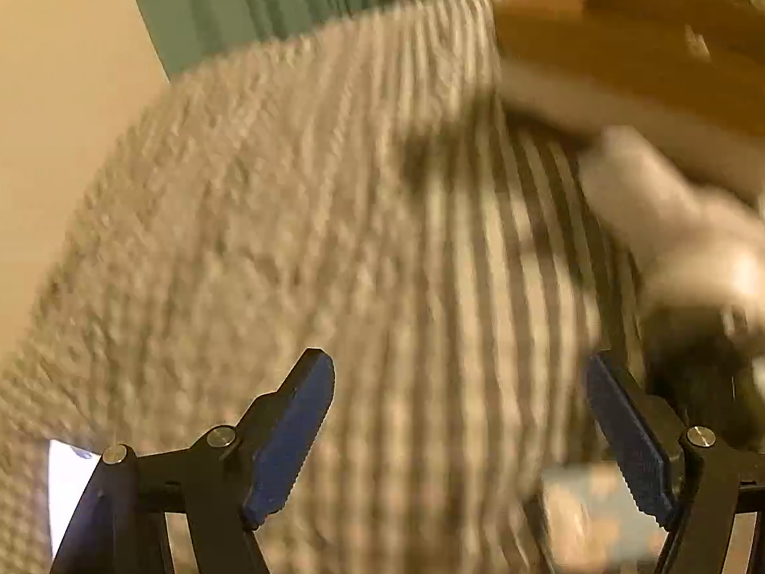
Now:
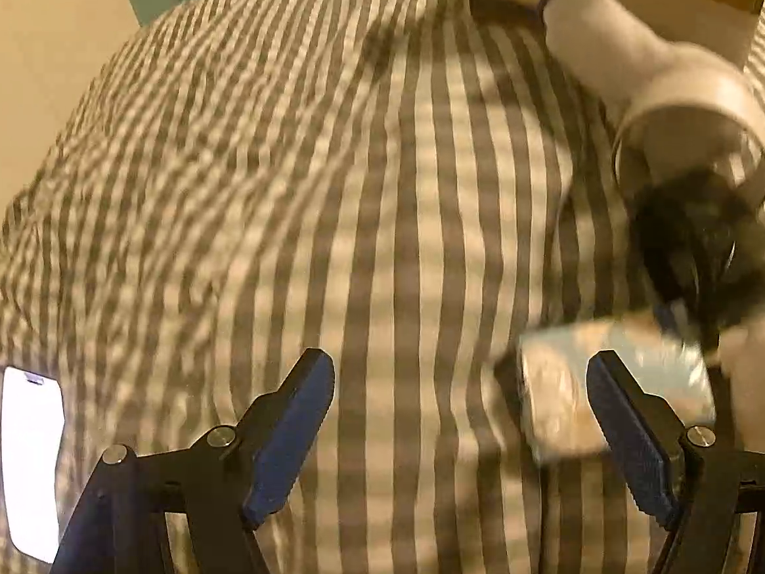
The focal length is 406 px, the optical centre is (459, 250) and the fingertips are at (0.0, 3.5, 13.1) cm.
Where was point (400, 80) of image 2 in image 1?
[439, 213]
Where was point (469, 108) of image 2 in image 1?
[507, 264]
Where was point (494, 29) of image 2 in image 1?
[525, 139]
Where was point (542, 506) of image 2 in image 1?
out of view
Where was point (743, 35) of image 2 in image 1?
out of view
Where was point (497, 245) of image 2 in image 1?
[527, 410]
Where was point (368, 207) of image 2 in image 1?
[417, 375]
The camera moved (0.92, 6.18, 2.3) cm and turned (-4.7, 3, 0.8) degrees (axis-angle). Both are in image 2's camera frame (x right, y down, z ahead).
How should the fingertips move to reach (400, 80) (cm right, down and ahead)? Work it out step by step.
Same point in image 1: (439, 213)
Lens distortion: too large to triangulate
Depth ≈ 24.2 cm
Right of the camera ≈ -3.7 cm
Down from the camera ≈ -10.9 cm
Offset = (right, down, depth) - fingertips = (-3.7, -10.9, 24.2) - (0.0, 3.5, 13.1) = (-3.7, -14.4, 11.1) cm
Would closing now pinch that exact spot? no
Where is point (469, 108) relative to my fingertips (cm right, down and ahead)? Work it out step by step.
Same point in image 1: (507, 264)
Lens distortion: small
Corrected for the turn = (507, 264) rotated by (4.7, -3, -0.8) degrees = (486, 230)
Parallax in y = 230 - 108 = 122 px
Pixels from centre = 230 - 250 = -20 px
Depth = (focal length × move down - pixels from centre × move ahead) / parallax = (406 × 6.18 - (-20) × 2.3) / 122 = (2509.08 - (-46)) / 122 = 2555.08 / 122 = 20.9 cm
Right of the camera ≈ 0.6 cm
Down from the camera ≈ -7.7 cm
Offset = (right, down, depth) - fingertips = (0.6, -7.7, 20.9) - (0.0, 3.5, 13.1) = (0.6, -11.2, 7.8) cm
Would closing now pinch that exact spot? no
